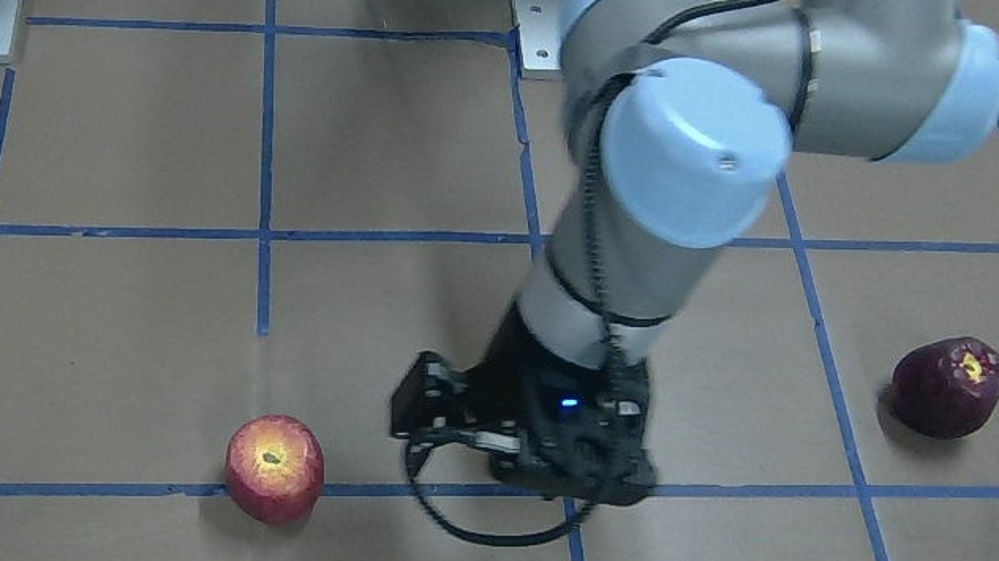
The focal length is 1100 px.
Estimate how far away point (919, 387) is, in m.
0.86
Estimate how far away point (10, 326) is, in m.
0.91
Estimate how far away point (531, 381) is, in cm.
58.5
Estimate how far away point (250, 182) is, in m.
0.99
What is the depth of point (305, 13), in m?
1.11
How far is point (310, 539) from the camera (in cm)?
83.3
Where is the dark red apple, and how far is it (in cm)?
(941, 389), 85.0 cm
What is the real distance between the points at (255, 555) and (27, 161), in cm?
42.4
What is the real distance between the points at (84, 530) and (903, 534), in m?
0.63
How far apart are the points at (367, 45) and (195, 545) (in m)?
0.53
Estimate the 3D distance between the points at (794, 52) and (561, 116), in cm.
50.5
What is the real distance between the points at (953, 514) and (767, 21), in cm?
51.2
